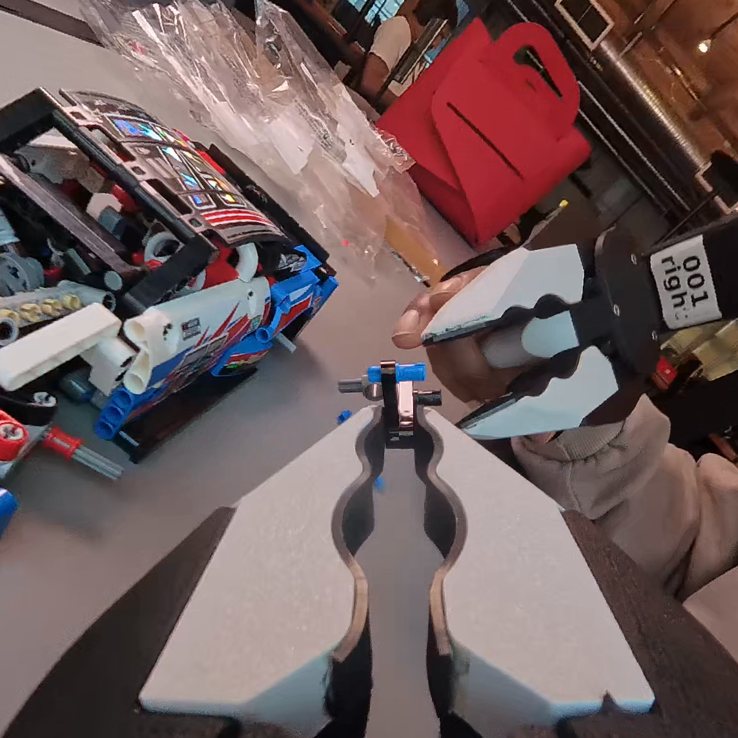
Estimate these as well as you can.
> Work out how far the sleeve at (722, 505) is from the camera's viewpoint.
14.3 inches
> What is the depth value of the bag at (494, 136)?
39.8 inches
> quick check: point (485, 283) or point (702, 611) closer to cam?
point (485, 283)
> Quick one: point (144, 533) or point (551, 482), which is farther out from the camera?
point (551, 482)
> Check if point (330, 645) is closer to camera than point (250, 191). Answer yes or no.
yes
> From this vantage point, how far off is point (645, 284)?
10.6 inches
